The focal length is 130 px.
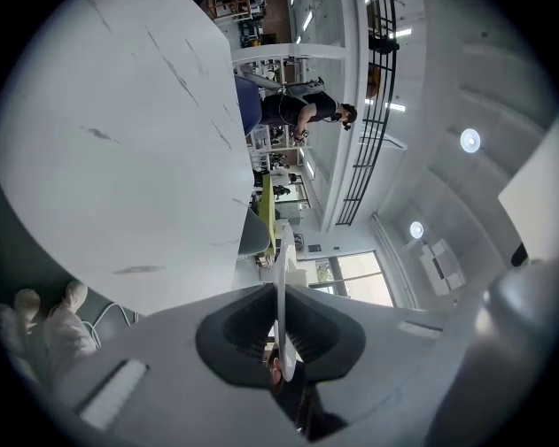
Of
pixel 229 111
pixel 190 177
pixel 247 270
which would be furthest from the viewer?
pixel 247 270

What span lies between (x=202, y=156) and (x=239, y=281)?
7.879ft

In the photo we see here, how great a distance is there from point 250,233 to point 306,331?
83.0cm

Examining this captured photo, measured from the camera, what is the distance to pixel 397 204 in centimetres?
383.1

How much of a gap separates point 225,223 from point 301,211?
5.07m

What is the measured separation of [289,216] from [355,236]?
102.35 inches

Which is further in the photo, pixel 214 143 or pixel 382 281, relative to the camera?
pixel 382 281

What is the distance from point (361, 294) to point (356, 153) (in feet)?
13.61

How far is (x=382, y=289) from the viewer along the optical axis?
138.94 inches

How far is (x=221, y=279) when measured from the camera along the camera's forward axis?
0.898ft

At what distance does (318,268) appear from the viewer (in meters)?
4.26

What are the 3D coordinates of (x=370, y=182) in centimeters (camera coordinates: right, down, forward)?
(280.1, -124.1, 355.8)

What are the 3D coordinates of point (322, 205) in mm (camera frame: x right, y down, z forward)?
(1478, -602, 4420)

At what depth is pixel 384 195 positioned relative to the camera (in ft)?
12.88

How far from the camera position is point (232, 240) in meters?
0.37

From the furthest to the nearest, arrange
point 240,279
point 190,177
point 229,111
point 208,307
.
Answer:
1. point 240,279
2. point 229,111
3. point 190,177
4. point 208,307

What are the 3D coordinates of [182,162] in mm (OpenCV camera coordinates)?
(-154, -96, 173)

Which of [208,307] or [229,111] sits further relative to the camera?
[229,111]

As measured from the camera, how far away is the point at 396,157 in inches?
115.82

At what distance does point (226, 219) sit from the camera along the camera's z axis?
0.34 m

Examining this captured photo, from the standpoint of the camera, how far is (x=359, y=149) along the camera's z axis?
2834 mm

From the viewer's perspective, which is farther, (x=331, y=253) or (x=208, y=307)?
(x=331, y=253)

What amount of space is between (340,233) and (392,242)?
1809 mm
